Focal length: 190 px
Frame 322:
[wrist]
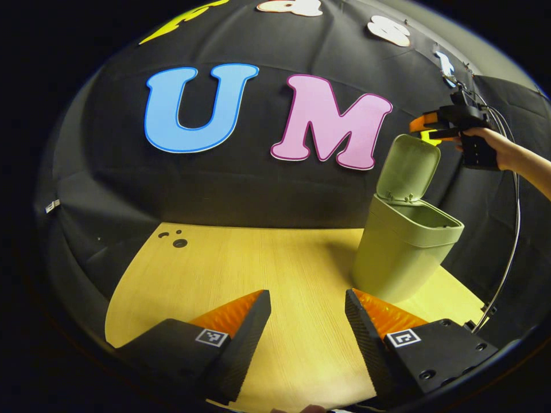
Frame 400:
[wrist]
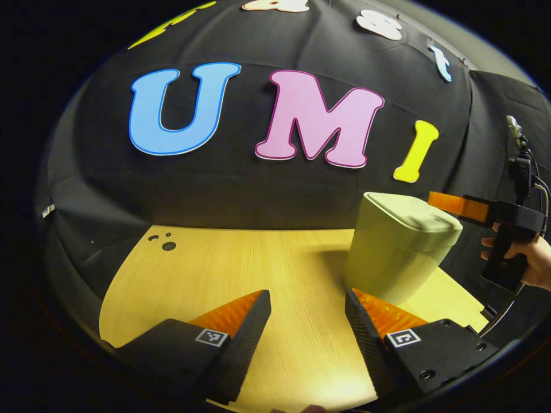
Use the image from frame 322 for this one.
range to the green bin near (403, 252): 11.7 inches.
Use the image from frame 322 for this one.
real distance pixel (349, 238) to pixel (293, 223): 9.8 inches.
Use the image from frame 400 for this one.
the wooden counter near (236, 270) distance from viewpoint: 19.6 inches.
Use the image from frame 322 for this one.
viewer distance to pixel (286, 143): 19.5 inches.
